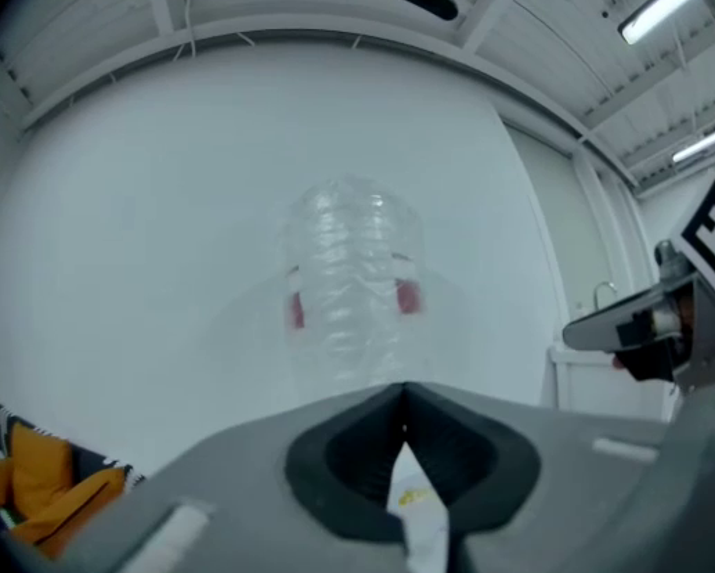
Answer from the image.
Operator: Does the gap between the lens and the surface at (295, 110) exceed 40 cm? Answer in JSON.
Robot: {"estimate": true}
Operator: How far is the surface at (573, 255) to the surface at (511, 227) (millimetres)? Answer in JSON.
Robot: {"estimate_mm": 871}
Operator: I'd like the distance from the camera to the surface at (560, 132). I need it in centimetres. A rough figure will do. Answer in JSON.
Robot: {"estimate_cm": 125}
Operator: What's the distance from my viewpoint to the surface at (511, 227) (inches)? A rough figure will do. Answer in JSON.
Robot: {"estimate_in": 30}
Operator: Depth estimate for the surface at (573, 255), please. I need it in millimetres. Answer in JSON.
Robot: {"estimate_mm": 996}
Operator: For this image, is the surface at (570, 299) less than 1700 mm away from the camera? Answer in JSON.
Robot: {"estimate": true}
